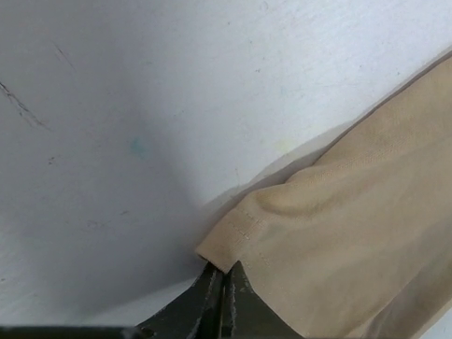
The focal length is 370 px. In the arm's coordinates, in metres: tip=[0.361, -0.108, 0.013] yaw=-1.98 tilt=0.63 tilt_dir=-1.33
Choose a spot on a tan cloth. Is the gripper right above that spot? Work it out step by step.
Tan cloth: pixel (378, 235)
Spot straight below the gripper: (221, 261)
Error right in the image ≈ 0.089 m
Error up in the image ≈ -0.011 m (measured parallel to the ground, though from here the point appears above the landing spot)
Image right, in the arm's axes = (cos(yaw), sin(yaw)) = (cos(-1.98), sin(-1.98)) = (-0.398, -0.917)
Image up, in the arm's axes = (-sin(yaw), cos(yaw)) = (0.917, -0.398)
Move = error right × image right + error up × image up = 0.089 × (-0.398, -0.917) + (-0.011) × (0.917, -0.398) = (-0.046, -0.077) m
Goal = tip + move = (0.361, -0.108) + (-0.046, -0.077) = (0.315, -0.185) m
Length of the move = √((-0.046)² + (-0.077)²) = 0.090 m
Lined up (within 0.02 m)? 0.090 ≥ 0.02, so no
